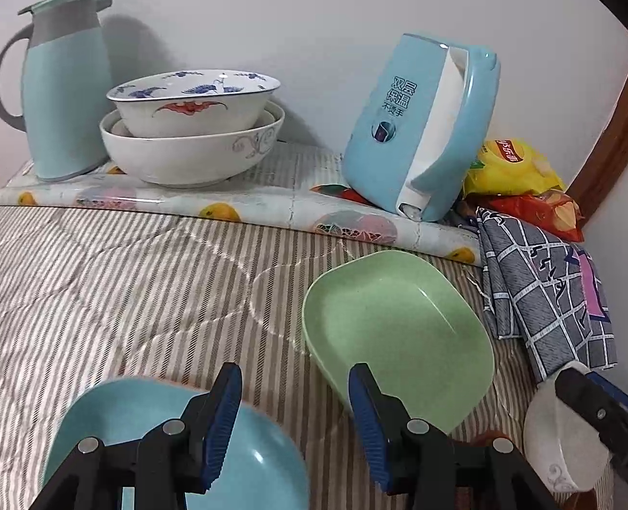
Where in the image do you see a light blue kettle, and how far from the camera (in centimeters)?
(421, 129), 24.6 centimeters

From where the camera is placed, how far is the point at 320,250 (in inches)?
10.44

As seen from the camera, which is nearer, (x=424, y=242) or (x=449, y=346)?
(x=449, y=346)

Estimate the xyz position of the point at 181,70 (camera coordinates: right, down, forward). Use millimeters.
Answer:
(-167, -253, 311)

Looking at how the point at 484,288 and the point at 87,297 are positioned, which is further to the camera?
the point at 484,288

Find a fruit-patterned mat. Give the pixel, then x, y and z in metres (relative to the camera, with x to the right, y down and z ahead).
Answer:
(252, 206), at (-0.053, -0.043, 0.253)

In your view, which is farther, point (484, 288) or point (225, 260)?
point (484, 288)

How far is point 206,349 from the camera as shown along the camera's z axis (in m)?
0.182

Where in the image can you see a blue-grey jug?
[64,90]

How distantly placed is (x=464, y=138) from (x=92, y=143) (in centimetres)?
38.1

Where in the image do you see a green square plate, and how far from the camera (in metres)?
[397, 332], 0.227 metres

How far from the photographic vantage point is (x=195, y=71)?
30.7 cm

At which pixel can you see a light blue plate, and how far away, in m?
(247, 491), 0.120 m

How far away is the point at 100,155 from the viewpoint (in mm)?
283

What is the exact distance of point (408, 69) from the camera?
0.237 metres

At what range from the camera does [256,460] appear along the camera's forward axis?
0.130 metres

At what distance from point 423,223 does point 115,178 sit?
324mm

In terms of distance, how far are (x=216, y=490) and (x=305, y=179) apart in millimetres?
312

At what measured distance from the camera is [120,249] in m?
0.217

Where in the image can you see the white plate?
[561,443]

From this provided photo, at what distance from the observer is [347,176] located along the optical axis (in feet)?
1.108

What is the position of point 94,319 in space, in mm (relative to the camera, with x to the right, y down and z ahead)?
(-162, 42, 173)

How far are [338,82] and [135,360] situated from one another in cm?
38.3
